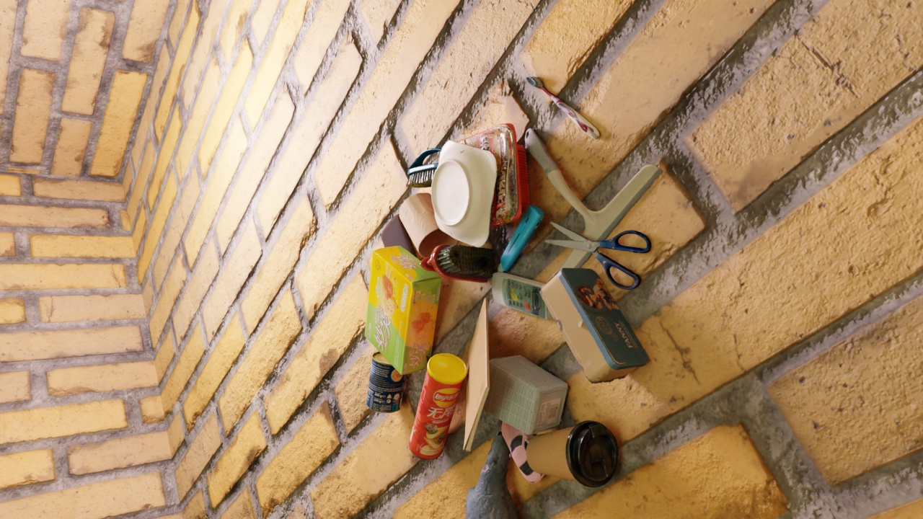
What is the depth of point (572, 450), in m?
0.94
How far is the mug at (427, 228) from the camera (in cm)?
127.7
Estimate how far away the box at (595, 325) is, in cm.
95.0
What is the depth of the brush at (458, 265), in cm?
114.2
